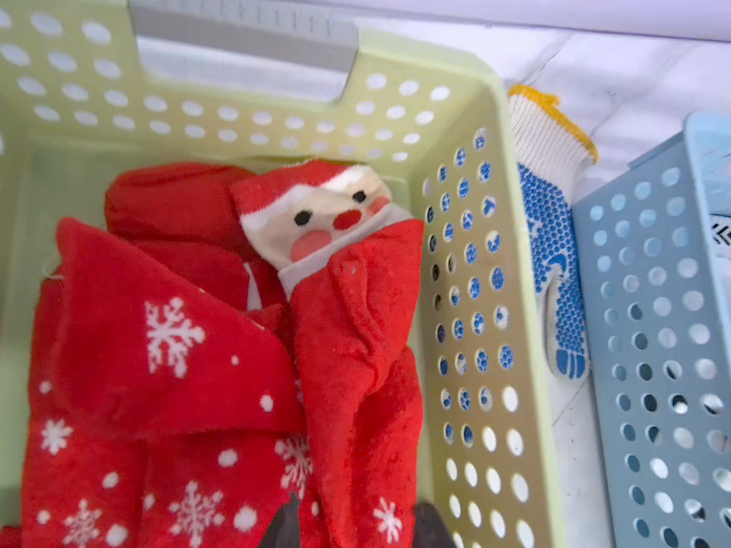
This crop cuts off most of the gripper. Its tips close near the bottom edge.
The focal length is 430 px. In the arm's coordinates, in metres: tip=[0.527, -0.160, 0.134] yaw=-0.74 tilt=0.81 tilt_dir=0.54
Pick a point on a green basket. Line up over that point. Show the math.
Green basket: at (1, 103)
Where the gripper would land: (330, 503)
Offset right in the picture: about -0.126 m
Offset up in the picture: about 0.135 m
Picture right, in the arm's axes = (cos(yaw), sin(yaw)) = (cos(-0.74), sin(-0.74)) = (0.738, -0.674)
Picture up, in the arm's axes = (-sin(yaw), cos(yaw)) = (0.674, 0.738)
Move = offset right * picture right + offset up * picture up = -0.126 * (0.738, -0.674) + 0.135 * (0.674, 0.738) = (-0.002, 0.185) m
New position = tip + move = (0.527, -0.160) + (-0.002, 0.185) = (0.525, 0.025) m
Distance to move = sqrt((-0.002)^2 + 0.185^2) = 0.185 m
Lined up before the move (within 0.02 m)? 0.185 >= 0.02, so no
